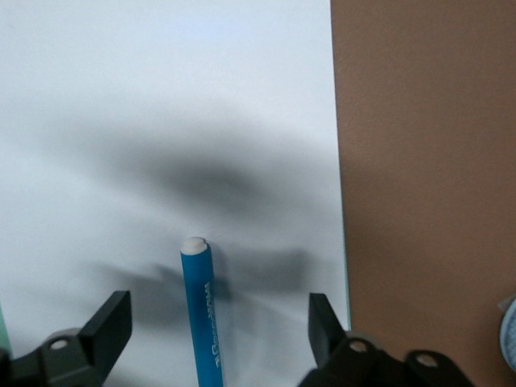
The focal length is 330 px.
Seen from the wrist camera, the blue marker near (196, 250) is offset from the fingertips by 1.6 centimeters left.
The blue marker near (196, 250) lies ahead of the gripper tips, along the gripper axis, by 2.6 centimeters.
